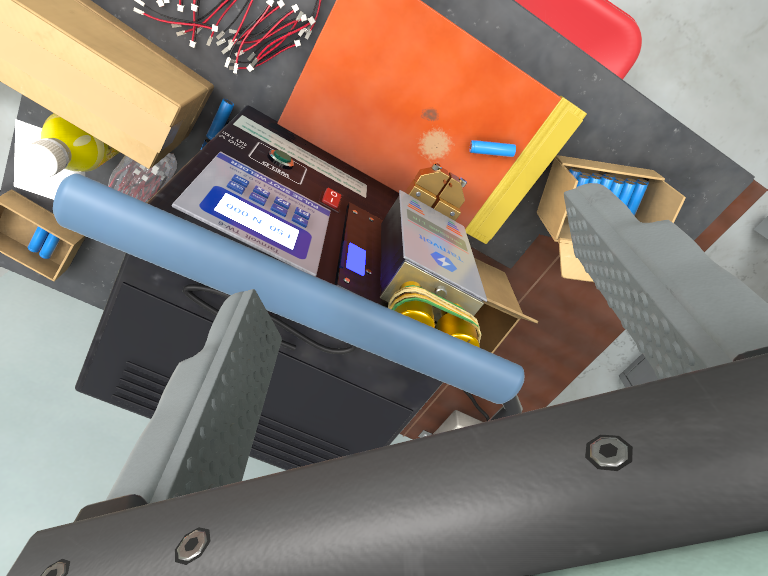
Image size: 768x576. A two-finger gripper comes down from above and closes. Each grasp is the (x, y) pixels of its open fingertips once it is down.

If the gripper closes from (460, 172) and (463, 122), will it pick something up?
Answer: No

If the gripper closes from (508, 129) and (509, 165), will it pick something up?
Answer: Yes

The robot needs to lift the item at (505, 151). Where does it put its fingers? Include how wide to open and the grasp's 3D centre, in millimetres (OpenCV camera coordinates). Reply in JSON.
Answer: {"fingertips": [[489, 163], [495, 129]], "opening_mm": 38, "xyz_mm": [123, -159, 590]}

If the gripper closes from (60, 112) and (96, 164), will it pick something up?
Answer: No

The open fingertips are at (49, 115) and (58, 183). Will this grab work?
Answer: Yes

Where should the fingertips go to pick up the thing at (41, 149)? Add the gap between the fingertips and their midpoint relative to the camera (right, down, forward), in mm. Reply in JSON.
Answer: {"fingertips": [[37, 126], [76, 175]], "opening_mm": 55, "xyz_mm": [-329, -137, 526]}

